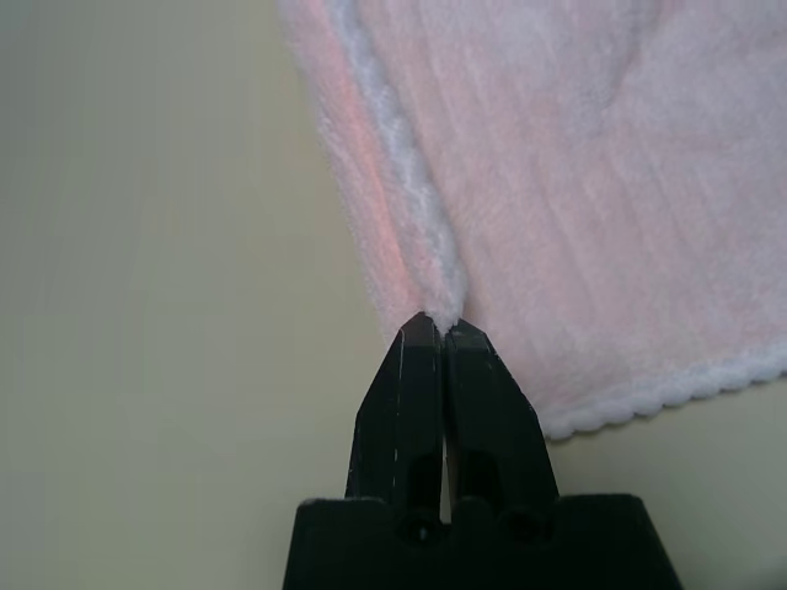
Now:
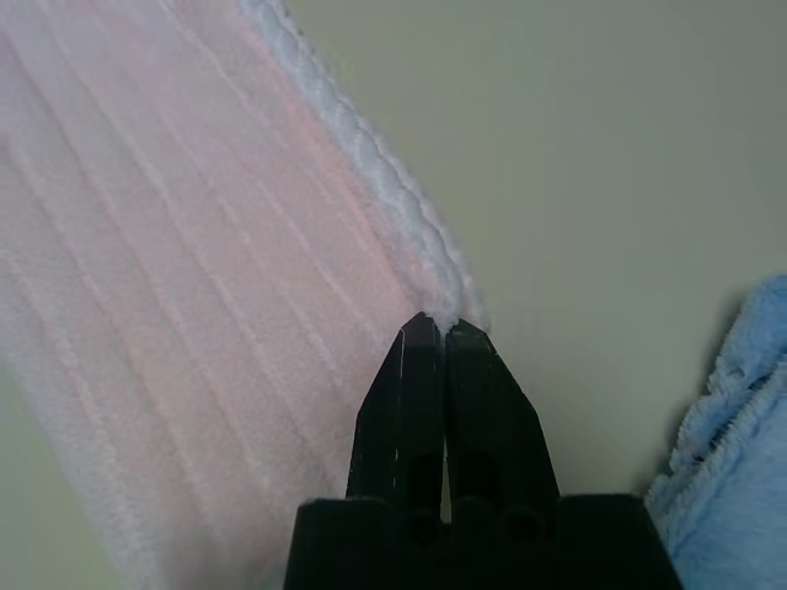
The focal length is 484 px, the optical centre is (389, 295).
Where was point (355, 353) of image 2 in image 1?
[576, 316]
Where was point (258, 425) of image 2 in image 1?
hidden
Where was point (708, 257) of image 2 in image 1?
out of view
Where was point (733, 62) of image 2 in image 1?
out of view
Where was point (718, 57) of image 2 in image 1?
out of view
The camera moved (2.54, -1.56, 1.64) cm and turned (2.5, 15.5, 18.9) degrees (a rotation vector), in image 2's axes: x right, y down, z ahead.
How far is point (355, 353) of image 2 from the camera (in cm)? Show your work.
Same point in image 1: (576, 316)
Lens distortion: small
With the camera's turn undone = (576, 316) rotated by (-2.5, -15.5, -18.9) degrees = (439, 298)
Parallax in x = 439 - 355 = 84 px
Pixels from centre = 439 - 389 = 50 px
Depth = (focal length * move right - pixels from centre * move ahead) / parallax = (484 * 2.54 - 50 * 1.64) / 84 = (1229.36 - 82) / 84 = 1147.36 / 84 = 13.7 cm
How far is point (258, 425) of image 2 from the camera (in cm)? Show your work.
Same point in image 1: hidden, so can't triangulate
Depth: about 12.8 cm
